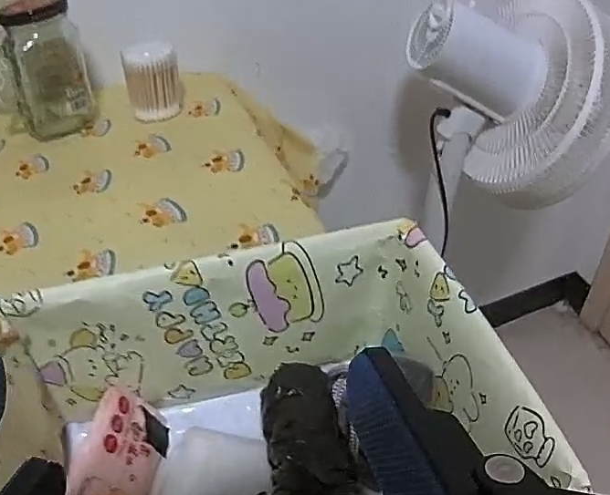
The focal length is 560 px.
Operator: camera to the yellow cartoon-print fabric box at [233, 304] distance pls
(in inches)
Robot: 9.6 in
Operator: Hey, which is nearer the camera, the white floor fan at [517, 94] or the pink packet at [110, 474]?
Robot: the pink packet
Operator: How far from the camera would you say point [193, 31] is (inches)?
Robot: 24.9 in
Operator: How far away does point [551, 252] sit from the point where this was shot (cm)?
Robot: 120.1 cm
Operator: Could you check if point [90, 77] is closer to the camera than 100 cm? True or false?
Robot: true
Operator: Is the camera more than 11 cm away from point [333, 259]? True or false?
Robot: true
